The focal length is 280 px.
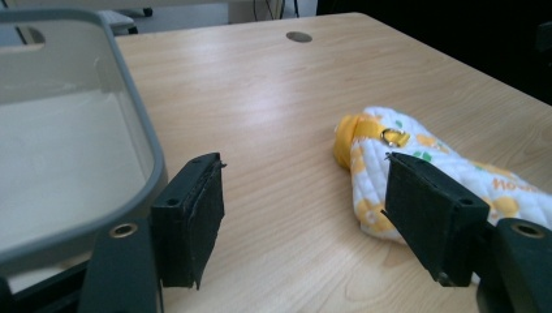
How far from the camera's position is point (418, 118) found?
0.374 metres

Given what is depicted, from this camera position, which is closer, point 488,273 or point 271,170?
point 488,273

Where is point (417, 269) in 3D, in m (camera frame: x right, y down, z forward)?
(0.109, 0.087, 0.217)

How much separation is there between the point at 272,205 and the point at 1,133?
0.263 m

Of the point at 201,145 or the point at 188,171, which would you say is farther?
the point at 201,145

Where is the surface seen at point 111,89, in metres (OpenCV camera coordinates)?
(-0.190, -0.077, 0.323)

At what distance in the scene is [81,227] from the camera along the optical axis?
11.4 cm

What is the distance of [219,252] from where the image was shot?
0.209 meters

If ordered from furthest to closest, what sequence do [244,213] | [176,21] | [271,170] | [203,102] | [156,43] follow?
[176,21], [156,43], [203,102], [271,170], [244,213]

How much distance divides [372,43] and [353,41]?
39 mm

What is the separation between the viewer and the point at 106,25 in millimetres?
257

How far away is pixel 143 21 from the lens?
5.910 ft

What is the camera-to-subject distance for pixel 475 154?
331mm

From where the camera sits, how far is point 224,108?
0.336 metres

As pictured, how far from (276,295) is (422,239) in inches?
5.48

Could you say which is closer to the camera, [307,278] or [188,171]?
[188,171]

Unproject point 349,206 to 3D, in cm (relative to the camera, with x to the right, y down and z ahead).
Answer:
(6.6, 4.5, 25.3)

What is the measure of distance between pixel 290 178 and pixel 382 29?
1.656 feet

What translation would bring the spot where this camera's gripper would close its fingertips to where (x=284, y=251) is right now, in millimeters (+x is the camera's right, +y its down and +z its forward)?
(-3, 64, 102)

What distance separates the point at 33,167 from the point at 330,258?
0.857 feet

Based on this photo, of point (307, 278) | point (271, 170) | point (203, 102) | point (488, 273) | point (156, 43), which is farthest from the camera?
point (156, 43)

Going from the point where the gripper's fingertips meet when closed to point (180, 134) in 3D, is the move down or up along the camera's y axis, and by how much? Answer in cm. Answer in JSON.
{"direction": "up", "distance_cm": 3.0}

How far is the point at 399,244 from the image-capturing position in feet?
0.760

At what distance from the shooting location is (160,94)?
0.340 m

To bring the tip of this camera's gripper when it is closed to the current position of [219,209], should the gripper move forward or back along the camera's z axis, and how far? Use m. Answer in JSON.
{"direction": "back", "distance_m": 0.021}

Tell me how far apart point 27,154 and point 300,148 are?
0.829ft

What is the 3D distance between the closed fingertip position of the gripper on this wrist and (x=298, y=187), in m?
0.151
